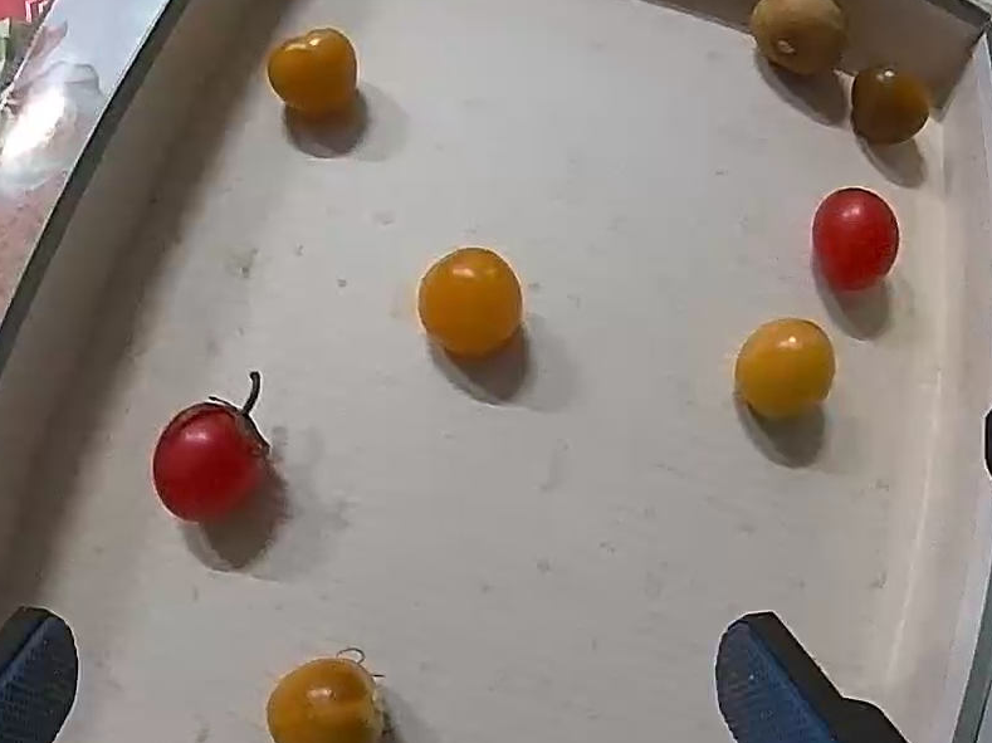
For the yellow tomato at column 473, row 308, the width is 0.8 inches.
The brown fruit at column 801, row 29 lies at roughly 6.5 inches from the camera.
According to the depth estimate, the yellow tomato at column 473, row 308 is 5.9 inches from the camera.
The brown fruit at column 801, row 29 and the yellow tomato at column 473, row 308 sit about 4.7 inches from each other.
